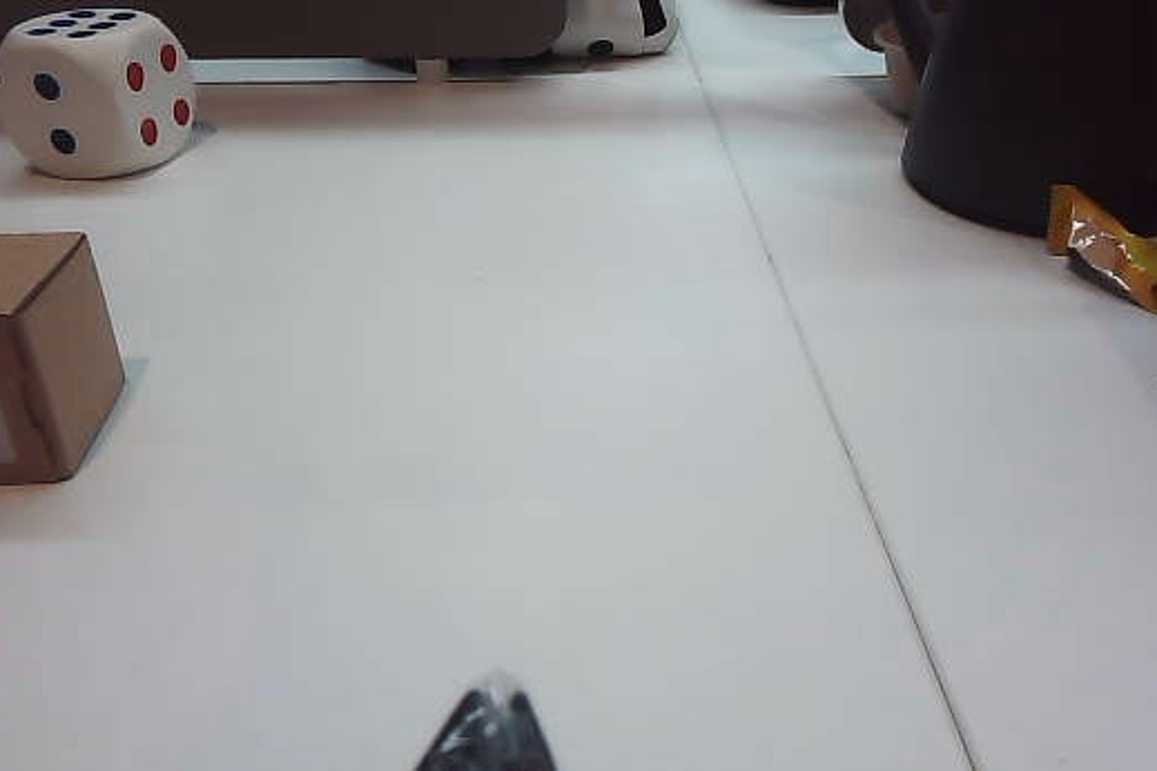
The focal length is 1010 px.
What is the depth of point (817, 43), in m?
0.840
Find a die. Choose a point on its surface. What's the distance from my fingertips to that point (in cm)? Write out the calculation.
Where the fingertips would meet: at (495, 694), depth ≈ 9.6 cm
Die: at (94, 85), depth ≈ 55.8 cm
Forward = object depth - fingertip depth = 55.8 - 9.6 = 46.2 cm
Right of the fingertips ≈ -26.3 cm
Down from the fingertips ≈ -15.5 cm
Total distance = sqrt(forward^2 + right^2 + down^2) = sqrt(46.2^2 + (-26.3)^2 + (-15.5)^2) = 55.4 cm
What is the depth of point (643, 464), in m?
0.362
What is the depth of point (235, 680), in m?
0.281
